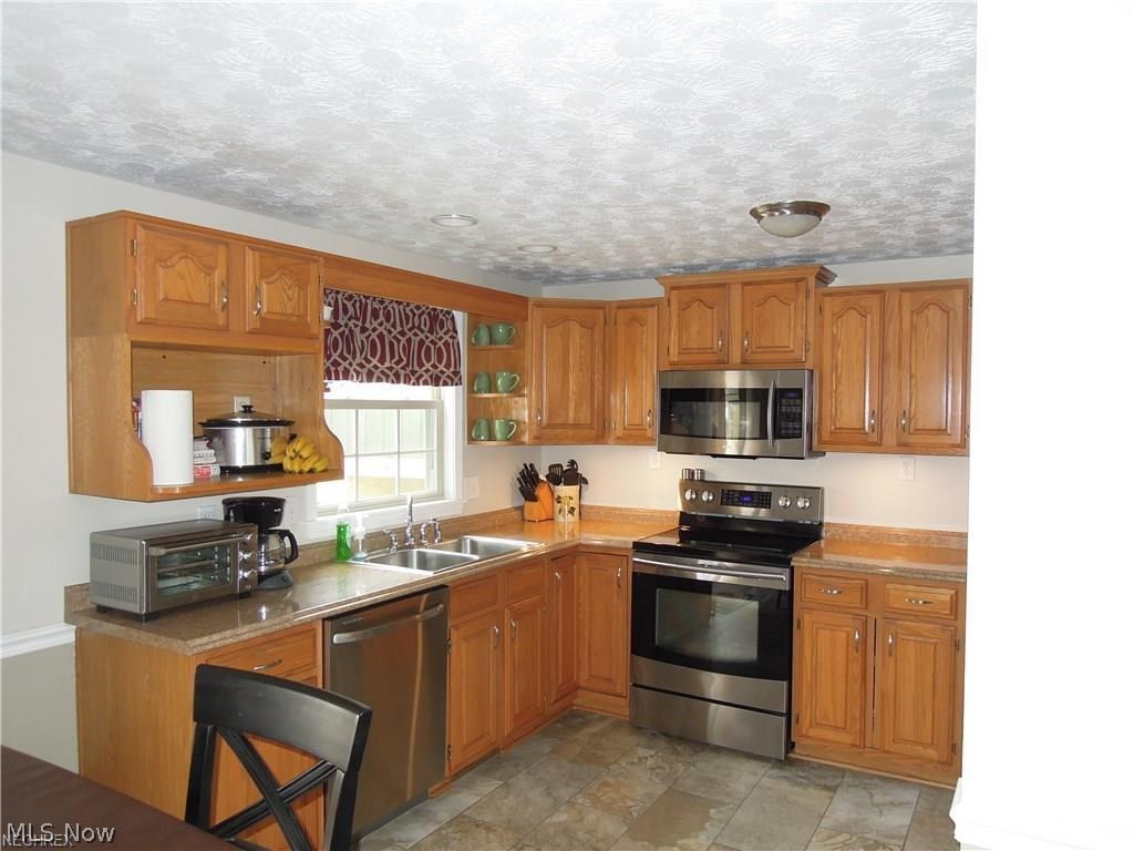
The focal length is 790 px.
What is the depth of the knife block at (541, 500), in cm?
448.2
